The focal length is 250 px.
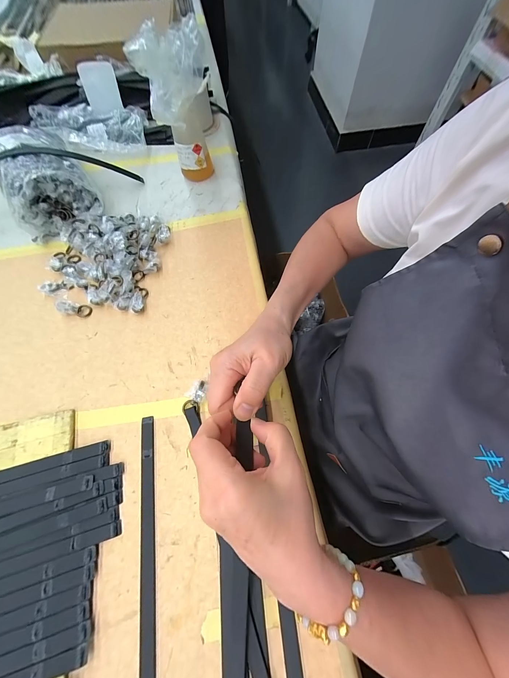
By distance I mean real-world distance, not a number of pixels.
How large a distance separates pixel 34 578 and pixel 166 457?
0.567 ft

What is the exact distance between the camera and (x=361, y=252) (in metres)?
0.363

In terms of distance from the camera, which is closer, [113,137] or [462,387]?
[462,387]

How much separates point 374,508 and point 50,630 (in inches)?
16.35

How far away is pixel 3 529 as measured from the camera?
0.287 m

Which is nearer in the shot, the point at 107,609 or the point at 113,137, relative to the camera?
the point at 107,609

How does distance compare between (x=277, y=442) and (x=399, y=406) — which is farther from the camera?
(x=399, y=406)

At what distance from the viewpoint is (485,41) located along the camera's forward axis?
1109mm

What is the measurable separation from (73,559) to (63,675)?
0.091 meters

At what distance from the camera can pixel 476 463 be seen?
0.189 m

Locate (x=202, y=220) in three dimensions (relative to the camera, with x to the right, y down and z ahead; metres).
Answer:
(-0.100, -0.228, 0.479)

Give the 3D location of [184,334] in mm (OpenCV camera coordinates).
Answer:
(-110, -8, 391)

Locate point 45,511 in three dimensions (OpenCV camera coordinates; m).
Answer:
(-0.245, 0.203, 0.293)

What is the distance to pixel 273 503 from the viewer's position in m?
0.168

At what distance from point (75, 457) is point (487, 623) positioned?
0.452 meters

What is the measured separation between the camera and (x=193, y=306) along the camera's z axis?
0.408 meters

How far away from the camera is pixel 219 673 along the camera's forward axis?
0.240 m

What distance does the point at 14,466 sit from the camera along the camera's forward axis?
317 mm

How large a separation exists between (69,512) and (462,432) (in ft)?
1.384

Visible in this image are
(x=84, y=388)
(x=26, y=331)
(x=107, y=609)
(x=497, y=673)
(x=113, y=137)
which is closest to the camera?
(x=497, y=673)

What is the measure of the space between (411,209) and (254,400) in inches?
9.50

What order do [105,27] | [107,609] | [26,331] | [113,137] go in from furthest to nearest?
[105,27] → [113,137] → [26,331] → [107,609]

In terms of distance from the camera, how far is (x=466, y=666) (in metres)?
0.182
